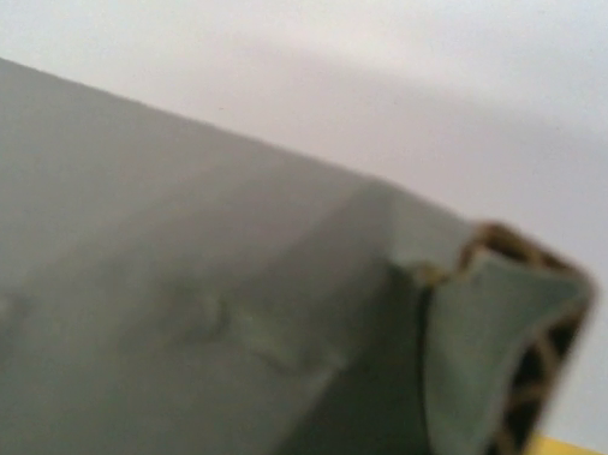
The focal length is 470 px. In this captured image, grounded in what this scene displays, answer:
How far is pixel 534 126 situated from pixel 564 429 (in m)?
0.160

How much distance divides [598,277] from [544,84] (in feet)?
0.403

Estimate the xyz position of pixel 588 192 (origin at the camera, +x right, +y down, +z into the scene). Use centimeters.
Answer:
(14.5, -1.8, 24.1)

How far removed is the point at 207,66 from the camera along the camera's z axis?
0.348 meters

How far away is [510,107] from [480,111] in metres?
0.017

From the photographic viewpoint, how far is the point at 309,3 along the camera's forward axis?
35.7 cm

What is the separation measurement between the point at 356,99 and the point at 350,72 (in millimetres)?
25

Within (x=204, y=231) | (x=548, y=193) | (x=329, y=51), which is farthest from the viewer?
(x=329, y=51)

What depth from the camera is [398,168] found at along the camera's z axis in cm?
27.3

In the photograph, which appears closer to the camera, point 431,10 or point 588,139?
point 588,139

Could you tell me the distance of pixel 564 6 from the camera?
0.994 feet

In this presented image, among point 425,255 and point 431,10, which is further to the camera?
point 431,10

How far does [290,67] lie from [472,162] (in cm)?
14.5

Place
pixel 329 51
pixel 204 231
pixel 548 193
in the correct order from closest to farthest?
pixel 548 193, pixel 204 231, pixel 329 51

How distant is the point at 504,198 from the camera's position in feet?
0.819

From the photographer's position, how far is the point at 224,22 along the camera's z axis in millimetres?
367

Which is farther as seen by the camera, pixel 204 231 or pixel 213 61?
pixel 213 61

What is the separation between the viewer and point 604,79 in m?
0.271

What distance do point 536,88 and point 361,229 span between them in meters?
0.134

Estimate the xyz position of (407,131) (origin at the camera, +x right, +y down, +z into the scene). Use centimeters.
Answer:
(6.2, -5.8, 28.4)

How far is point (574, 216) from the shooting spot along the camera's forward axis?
237 mm

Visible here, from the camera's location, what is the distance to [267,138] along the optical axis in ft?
1.001

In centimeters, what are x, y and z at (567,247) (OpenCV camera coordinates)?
(12.8, 1.0, 22.9)
